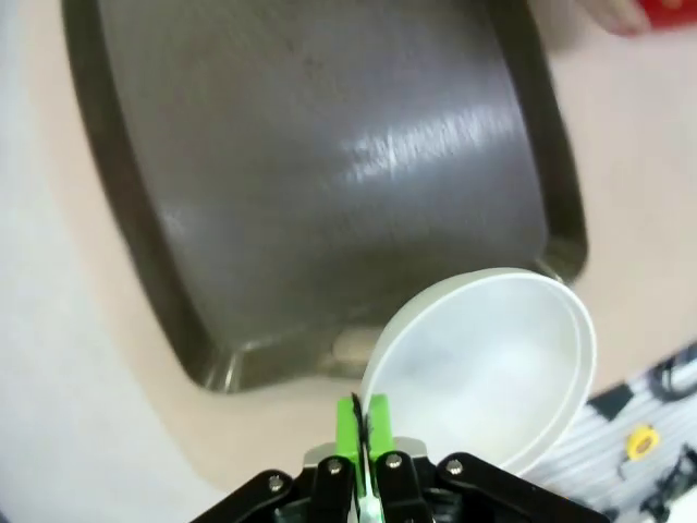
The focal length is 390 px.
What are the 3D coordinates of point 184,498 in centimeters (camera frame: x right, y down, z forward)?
(-14.4, 21.1, 30.4)

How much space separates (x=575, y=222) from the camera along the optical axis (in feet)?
0.819

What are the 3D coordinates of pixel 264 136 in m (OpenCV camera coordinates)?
(-0.044, -0.077, 0.216)

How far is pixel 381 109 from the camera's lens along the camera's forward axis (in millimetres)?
218

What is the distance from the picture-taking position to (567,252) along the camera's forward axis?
0.256m

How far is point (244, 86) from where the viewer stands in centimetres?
20.5

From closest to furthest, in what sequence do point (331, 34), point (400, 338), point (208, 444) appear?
point (400, 338) → point (331, 34) → point (208, 444)

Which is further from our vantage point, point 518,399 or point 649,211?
point 649,211

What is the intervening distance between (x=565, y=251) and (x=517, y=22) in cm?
16.3

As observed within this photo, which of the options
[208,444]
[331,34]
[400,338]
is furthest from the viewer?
[208,444]

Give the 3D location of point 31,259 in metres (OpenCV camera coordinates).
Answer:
(-0.225, -0.007, 0.226)

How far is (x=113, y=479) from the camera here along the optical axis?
294mm

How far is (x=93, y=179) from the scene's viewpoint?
210 millimetres

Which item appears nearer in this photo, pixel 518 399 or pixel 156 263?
pixel 518 399

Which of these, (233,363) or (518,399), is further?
(233,363)

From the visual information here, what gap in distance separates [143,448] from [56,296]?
14.3 centimetres

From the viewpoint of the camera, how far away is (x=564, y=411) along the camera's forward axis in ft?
0.514

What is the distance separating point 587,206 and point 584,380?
0.168 meters

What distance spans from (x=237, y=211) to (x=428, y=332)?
0.453ft

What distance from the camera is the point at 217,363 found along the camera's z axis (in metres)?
0.265

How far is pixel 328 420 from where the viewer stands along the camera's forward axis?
0.283 metres

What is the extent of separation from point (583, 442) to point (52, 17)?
0.783m

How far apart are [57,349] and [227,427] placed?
0.491 ft
